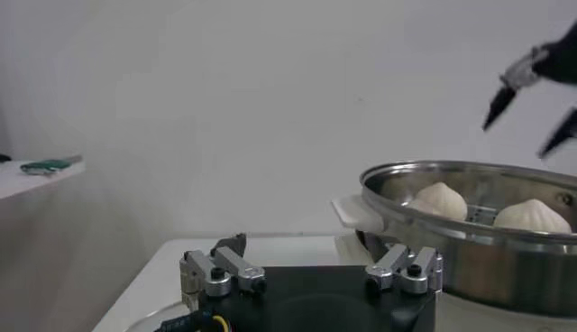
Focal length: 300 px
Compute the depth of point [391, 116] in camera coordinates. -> 26.4 inches.
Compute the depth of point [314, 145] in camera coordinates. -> 26.9 inches.
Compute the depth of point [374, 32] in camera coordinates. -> 24.7 inches.
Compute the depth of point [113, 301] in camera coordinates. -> 30.0 inches.
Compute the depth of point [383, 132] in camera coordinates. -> 26.8 inches.
